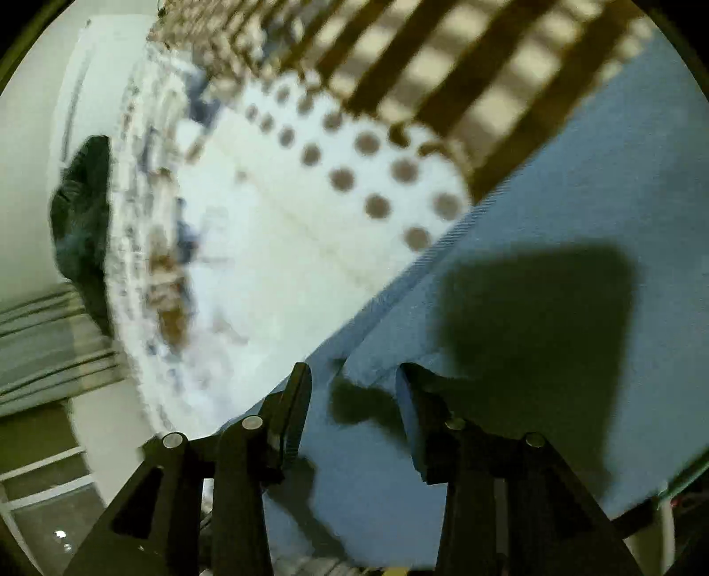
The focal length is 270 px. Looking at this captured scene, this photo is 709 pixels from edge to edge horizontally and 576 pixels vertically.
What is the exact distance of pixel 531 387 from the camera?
93mm

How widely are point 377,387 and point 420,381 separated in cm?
3.1

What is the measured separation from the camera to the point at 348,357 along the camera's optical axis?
13.2 cm

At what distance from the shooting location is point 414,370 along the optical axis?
109 mm

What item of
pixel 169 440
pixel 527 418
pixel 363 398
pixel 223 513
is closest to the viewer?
pixel 223 513

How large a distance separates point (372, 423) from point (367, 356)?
0.039 metres

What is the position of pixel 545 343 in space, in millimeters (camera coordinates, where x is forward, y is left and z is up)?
(87, -75, -16)

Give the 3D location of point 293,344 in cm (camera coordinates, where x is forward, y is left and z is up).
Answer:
(17.2, 3.9, -2.8)

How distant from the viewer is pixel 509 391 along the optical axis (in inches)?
3.83

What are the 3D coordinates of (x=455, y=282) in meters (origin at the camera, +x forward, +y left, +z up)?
(0.101, -0.039, 0.008)

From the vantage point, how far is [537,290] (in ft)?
0.279

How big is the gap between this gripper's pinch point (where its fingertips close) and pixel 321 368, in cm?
2.5

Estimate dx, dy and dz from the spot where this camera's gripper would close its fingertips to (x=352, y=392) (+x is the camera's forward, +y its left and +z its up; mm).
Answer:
(7, 2, -10)

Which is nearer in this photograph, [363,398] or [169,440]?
[169,440]

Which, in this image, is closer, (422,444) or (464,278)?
(422,444)

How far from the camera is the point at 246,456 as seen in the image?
0.204 feet

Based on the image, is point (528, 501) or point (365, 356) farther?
point (365, 356)

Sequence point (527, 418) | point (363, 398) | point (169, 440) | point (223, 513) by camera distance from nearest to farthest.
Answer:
point (223, 513), point (169, 440), point (527, 418), point (363, 398)

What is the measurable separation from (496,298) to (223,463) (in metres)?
0.105

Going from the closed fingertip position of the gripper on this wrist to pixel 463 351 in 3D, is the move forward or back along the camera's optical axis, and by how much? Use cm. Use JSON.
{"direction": "back", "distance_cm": 2.5}

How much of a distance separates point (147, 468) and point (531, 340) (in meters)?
0.138

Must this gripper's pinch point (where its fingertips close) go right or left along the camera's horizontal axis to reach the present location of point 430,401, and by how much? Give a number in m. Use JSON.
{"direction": "right", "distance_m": 0.025}

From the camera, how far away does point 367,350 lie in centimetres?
12.6

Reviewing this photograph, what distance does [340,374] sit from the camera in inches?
5.40

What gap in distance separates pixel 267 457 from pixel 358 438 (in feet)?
0.274

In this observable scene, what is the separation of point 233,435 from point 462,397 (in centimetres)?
9.1

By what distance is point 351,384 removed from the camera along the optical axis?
13.5 cm
